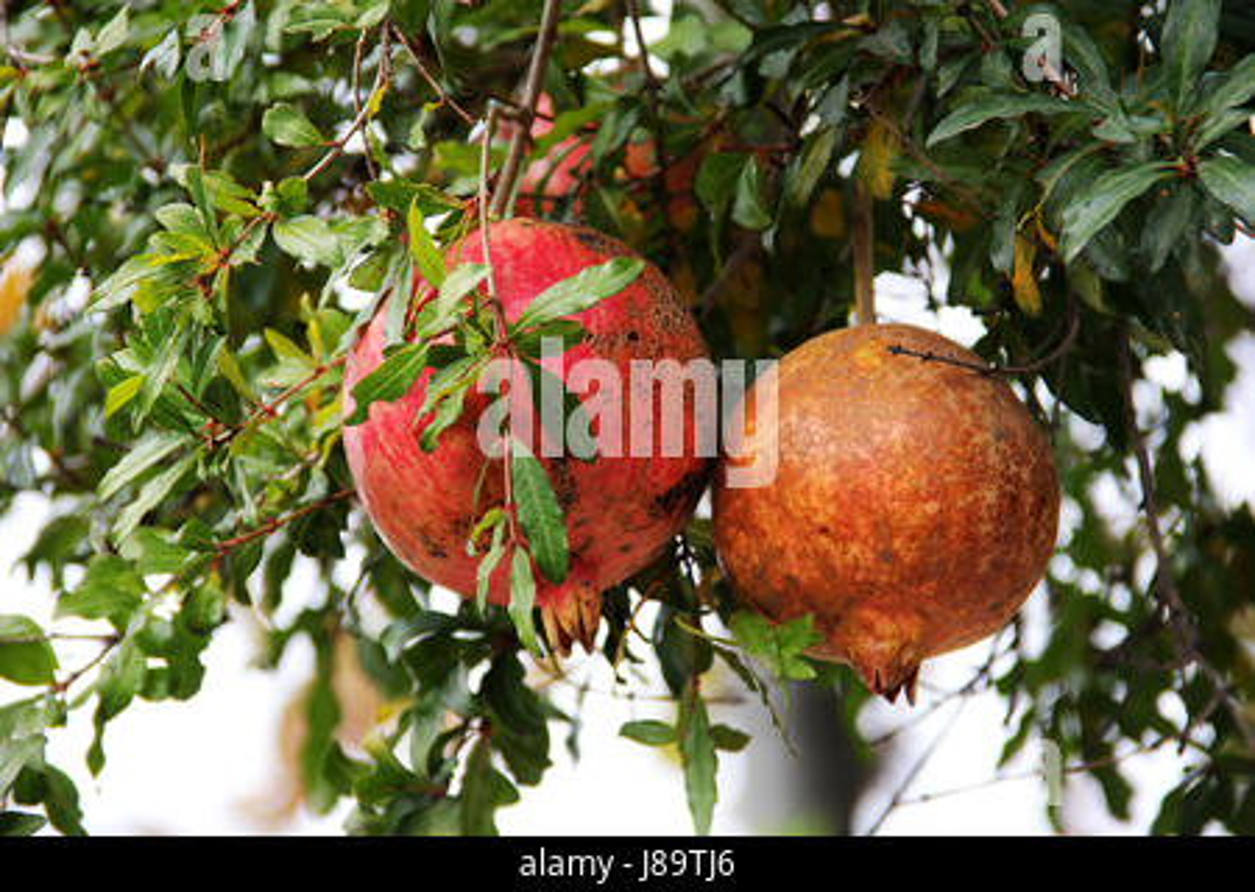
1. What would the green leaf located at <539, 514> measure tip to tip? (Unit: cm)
I'd put the green leaf located at <539, 514> at 3.7 cm.
